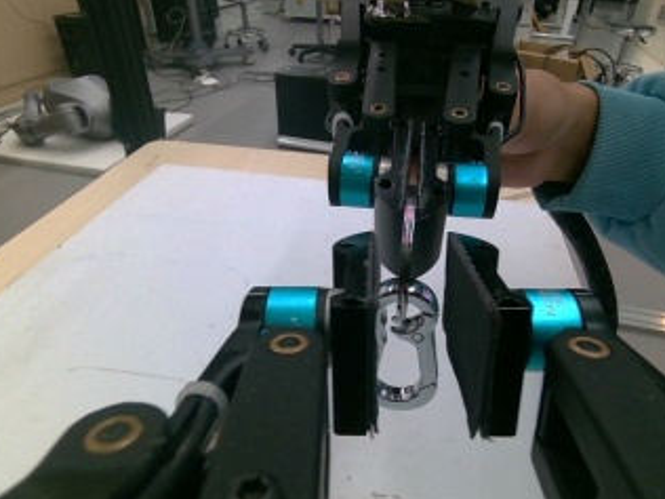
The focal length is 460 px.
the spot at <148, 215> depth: 51 cm
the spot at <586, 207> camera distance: 24 cm
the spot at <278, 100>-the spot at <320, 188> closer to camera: the spot at <320, 188>
